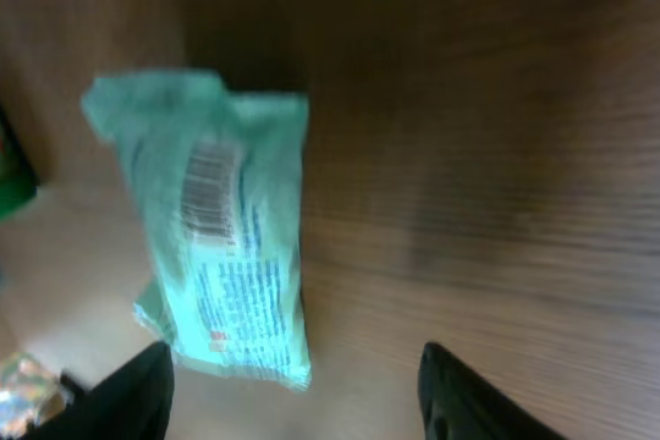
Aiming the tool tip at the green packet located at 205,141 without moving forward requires 21mm left and 48mm up.
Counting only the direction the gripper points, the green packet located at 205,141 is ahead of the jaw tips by 25mm.
